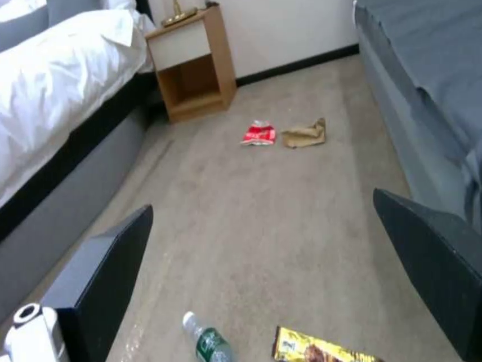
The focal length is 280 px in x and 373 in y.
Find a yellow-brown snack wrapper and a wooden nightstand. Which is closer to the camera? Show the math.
Yellow-brown snack wrapper: at (308, 356), depth ≈ 54.2 cm
Wooden nightstand: at (190, 53), depth ≈ 161.4 cm
Depths: 54.2 < 161.4
Closer: yellow-brown snack wrapper
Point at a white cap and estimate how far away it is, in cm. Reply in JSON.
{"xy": [190, 313], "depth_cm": 67.0}
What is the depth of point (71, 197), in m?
1.129
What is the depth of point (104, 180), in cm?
129.5
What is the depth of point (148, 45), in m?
1.639
